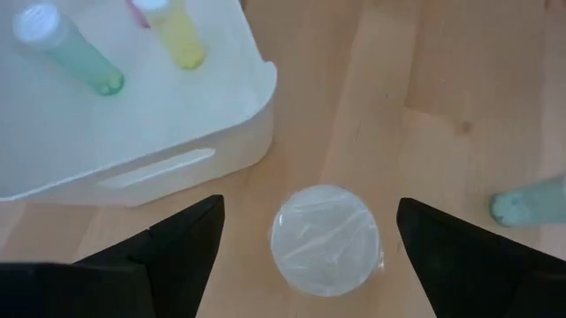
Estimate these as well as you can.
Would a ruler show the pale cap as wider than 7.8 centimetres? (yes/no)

No

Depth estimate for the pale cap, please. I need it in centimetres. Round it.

12 centimetres

